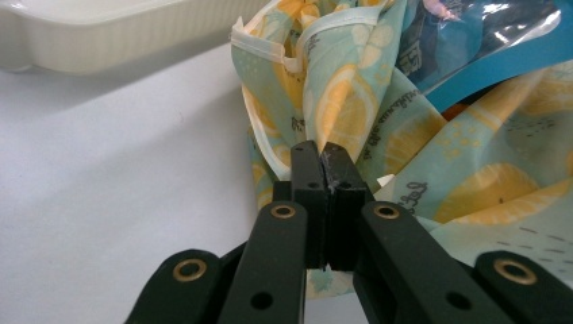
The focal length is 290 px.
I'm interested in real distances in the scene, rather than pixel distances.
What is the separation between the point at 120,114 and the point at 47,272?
77mm

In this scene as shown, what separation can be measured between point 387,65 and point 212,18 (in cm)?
12.5

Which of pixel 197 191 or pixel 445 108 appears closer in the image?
pixel 445 108

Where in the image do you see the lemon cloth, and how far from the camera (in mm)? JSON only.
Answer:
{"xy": [352, 101], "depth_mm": 116}

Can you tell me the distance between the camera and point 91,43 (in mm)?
128

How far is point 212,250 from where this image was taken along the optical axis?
14.5 centimetres

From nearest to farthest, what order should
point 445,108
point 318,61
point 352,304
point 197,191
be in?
point 445,108
point 318,61
point 197,191
point 352,304

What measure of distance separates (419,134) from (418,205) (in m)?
0.027

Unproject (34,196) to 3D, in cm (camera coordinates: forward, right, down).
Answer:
(11.7, -10.1, 1.4)

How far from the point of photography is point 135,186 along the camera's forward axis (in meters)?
0.138

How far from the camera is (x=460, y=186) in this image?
9.9cm

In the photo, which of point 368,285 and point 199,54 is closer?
point 368,285

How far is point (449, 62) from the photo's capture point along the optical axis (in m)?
0.091

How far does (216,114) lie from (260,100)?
0.146 ft

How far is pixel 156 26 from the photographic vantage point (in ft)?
0.492

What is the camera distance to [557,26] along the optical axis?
81mm

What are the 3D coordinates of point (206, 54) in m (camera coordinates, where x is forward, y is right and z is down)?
(0.192, -0.053, -0.071)

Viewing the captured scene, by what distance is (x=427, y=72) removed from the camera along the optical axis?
0.318 ft
